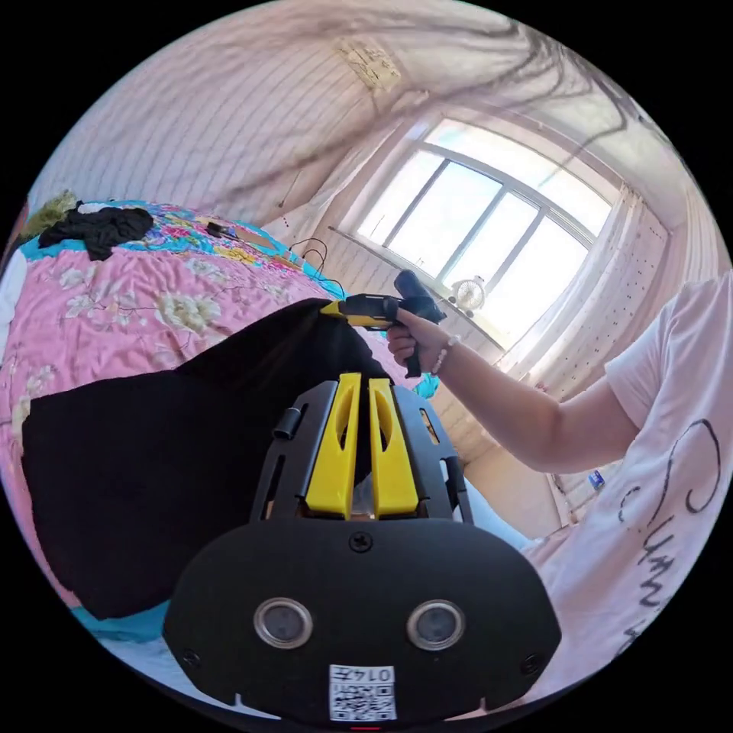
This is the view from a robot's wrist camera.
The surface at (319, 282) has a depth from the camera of 1.13 meters.
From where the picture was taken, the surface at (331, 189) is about 1.51 meters away.
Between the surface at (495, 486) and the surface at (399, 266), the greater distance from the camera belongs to the surface at (399, 266).
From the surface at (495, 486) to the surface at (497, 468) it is 0.15 meters.
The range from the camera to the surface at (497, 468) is 1.22 meters.
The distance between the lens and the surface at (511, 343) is 1.40 meters.
